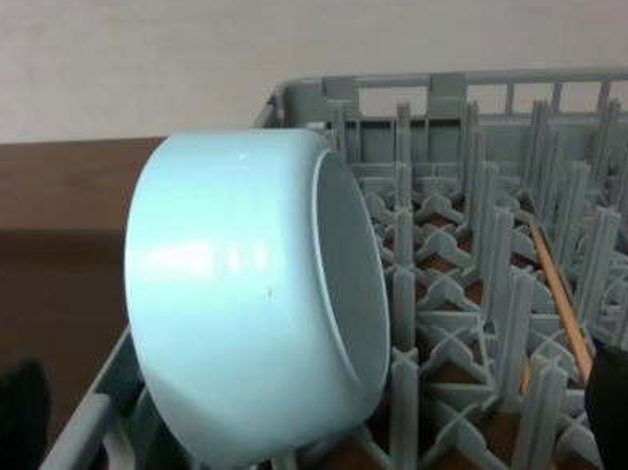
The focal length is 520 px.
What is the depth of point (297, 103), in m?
0.471
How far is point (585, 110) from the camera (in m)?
0.450
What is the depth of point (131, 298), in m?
0.134
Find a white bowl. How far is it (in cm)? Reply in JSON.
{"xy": [256, 296], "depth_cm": 13.4}
